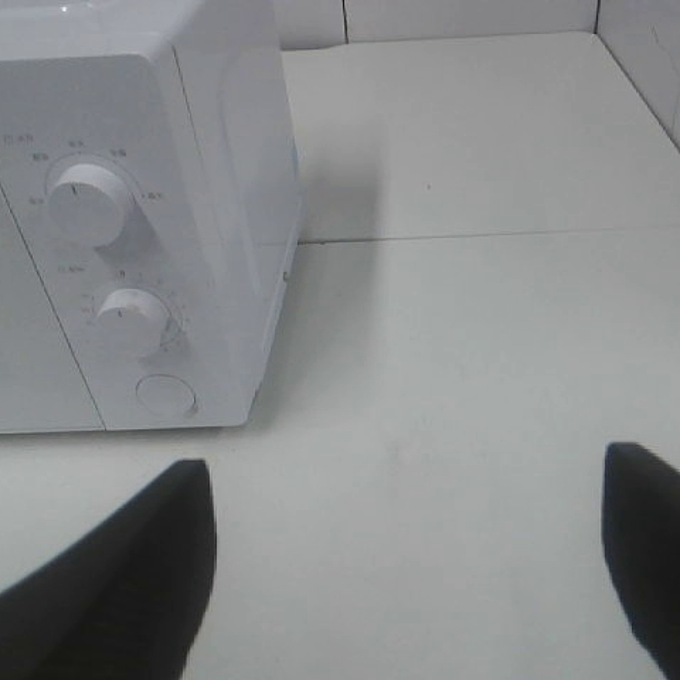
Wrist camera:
For the arm to point straight at the round button at column 91, row 201, its up/down shift in the gripper's own frame is 0.5 centimeters up.
For the fingers to line up with the round button at column 91, row 201, the hand should shift 14.8 centimeters left.
The sideways correction needed to align the end effector with the power knob at column 132, row 319 is 14.4 centimeters left.
The depth of the power knob at column 132, row 319 is 38.7 centimeters.
Ignoring sideways offset, the round button at column 91, row 201 is ahead of the fingertips along the gripper's pointing direction by 24.9 centimeters.
